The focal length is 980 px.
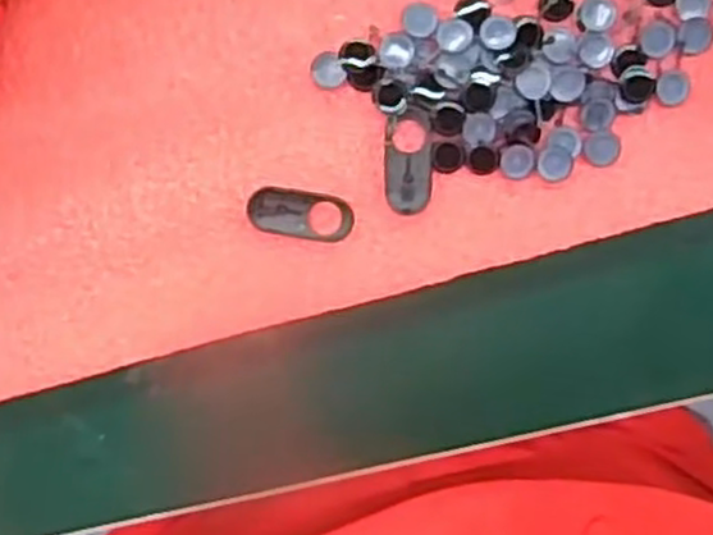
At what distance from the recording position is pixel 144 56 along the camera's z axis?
0.976 ft

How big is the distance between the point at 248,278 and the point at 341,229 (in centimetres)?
3.2

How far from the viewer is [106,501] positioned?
32.0 cm

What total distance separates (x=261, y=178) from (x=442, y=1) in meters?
0.08

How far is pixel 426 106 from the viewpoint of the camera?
0.29m

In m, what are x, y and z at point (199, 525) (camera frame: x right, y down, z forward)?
(-0.078, 0.128, 0.492)

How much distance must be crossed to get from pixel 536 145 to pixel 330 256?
7.2 centimetres

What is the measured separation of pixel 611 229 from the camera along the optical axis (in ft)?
0.99

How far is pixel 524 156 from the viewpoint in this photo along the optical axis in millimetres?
298

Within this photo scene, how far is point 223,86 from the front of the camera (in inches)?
11.75

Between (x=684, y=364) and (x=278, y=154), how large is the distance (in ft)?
0.48

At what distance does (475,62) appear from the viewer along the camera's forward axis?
0.29m

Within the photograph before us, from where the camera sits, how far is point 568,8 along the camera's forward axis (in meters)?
0.29

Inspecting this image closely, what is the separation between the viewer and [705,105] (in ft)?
0.99

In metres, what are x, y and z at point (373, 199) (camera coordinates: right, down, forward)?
(0.005, -0.021, 0.301)

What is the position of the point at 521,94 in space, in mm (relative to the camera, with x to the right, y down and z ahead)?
(50, -52, 295)

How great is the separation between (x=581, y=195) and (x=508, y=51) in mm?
49

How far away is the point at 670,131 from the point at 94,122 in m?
0.18
